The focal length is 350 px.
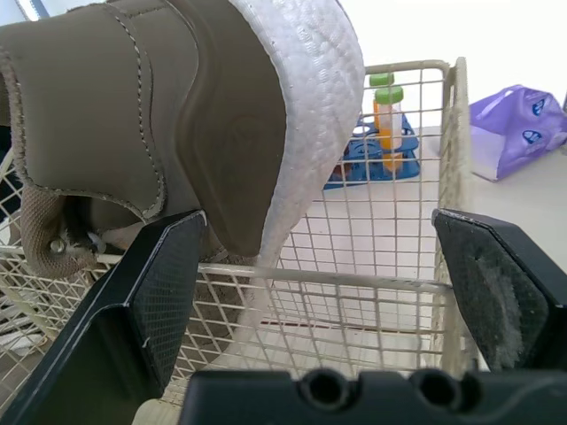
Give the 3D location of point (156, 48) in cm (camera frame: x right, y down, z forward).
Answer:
(-3.3, -4.2, 8.8)

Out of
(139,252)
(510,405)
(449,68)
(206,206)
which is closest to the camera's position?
(510,405)

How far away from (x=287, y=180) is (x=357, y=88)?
0.130 feet

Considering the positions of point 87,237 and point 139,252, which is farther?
point 87,237

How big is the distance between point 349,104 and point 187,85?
0.053 metres

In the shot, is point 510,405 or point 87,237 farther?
point 87,237

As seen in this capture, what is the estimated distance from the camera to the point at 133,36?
0.087 metres

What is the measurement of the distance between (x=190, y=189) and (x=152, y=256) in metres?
0.032

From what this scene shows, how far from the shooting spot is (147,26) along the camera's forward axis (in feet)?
0.287

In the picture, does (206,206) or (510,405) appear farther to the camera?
(206,206)

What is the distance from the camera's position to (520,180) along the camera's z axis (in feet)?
1.307

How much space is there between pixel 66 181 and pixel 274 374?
0.077m

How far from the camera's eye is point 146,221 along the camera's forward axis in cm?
10.1

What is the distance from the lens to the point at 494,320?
0.072m

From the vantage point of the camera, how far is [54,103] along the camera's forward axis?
0.269 feet

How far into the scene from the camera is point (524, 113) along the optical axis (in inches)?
15.98

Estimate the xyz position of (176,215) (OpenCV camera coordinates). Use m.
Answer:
(-0.027, 0.001, 0.086)

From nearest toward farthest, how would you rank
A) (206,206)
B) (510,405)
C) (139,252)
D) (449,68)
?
(510,405)
(139,252)
(206,206)
(449,68)

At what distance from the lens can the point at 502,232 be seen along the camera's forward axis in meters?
0.074

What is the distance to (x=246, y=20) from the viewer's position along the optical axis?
89 millimetres

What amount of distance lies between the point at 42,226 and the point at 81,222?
0.65 inches

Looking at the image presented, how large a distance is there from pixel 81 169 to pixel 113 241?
0.132ft

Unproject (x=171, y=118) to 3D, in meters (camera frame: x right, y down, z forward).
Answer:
(-0.030, -0.024, 0.089)
